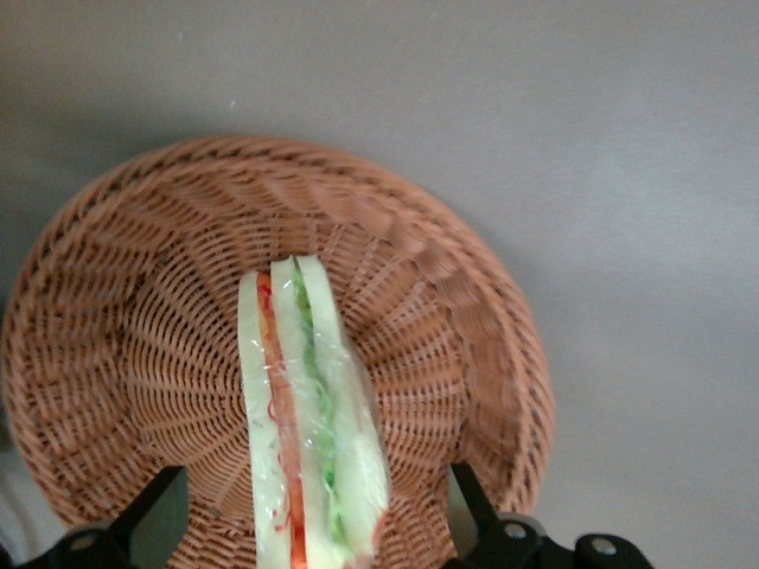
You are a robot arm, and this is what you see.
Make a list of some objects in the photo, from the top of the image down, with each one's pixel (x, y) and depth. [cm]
1. brown wicker basket: [120, 358]; 28.5 cm
2. wrapped sandwich: [319, 470]; 18.0 cm

